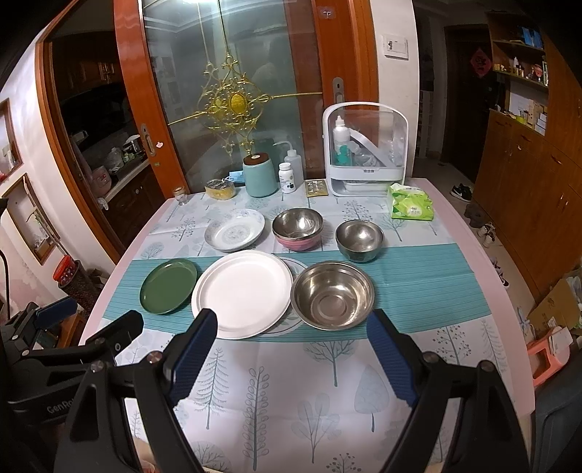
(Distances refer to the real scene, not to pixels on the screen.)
Q: Could you work out the distance between pixel (387, 398) and pixel (212, 182)?
A: I get 876 millimeters.
Q: Compute the depth of pixel (453, 331) in camera coordinates.
A: Close to 329 millimeters.
Q: Which is closer to the camera if you compare pixel (345, 181) and pixel (387, 398)?
A: The closer one is pixel (387, 398).
Q: Is the separation between pixel (143, 165) and the camera under 4000 millimeters?
A: Yes.
Q: Is pixel (212, 182) located more distant from the camera compared to pixel (177, 265)?
A: Yes.
Q: How far are pixel (345, 181) and pixel (453, 331) from each other?
A: It comes to 515 millimeters.
